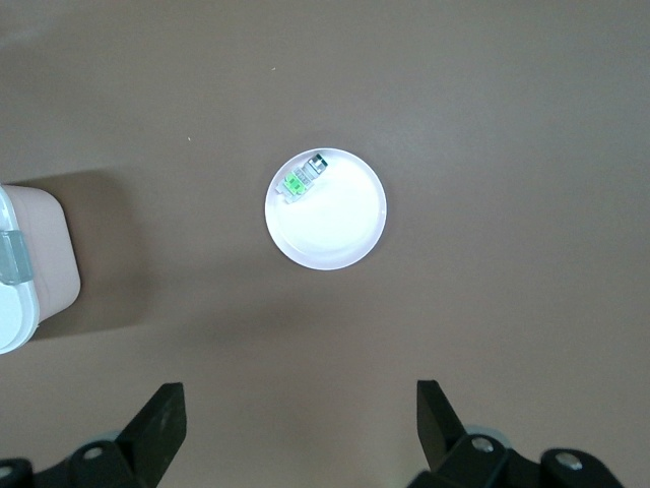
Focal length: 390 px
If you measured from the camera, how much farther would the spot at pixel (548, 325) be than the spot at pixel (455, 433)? 51.4 centimetres
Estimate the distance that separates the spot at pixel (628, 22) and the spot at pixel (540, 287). 40.4 centimetres
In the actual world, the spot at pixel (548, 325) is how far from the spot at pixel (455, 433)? 61.0 centimetres
